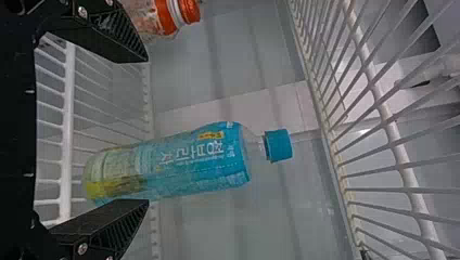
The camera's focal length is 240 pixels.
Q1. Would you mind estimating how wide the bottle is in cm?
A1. The bottle is approximately 5.9 cm in width.

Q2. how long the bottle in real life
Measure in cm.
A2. Physically, the bottle is about 20.3 cm in length.

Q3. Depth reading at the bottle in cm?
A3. In camera coordinates, the bottle has a depth of 21.4 cm.

